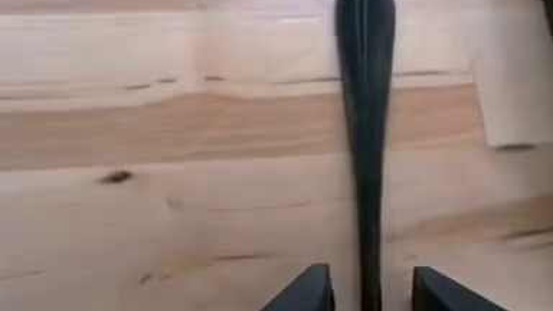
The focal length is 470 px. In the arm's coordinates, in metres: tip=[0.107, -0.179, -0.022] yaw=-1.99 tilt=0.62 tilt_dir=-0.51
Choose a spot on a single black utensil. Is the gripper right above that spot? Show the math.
Single black utensil: pixel (365, 117)
Going straight down, the gripper lands at: (376, 281)
Error right in the image ≈ -0.003 m
Error up in the image ≈ 0.038 m
Image right, in the arm's axes = (cos(yaw), sin(yaw)) = (cos(-1.99), sin(-1.99)) = (-0.407, -0.913)
Image up, in the arm's axes = (-sin(yaw), cos(yaw)) = (0.913, -0.407)
Move = error right × image right + error up × image up = -0.003 × (-0.407, -0.913) + 0.038 × (0.913, -0.407) = (0.036, -0.013) m
Target = tip + move = (0.107, -0.179) + (0.036, -0.013) = (0.143, -0.192) m
Distance to move = √(0.036² + (-0.013)²) = 0.038 m
Lined up (within 0.02 m)? 0.038 ≥ 0.02, so no
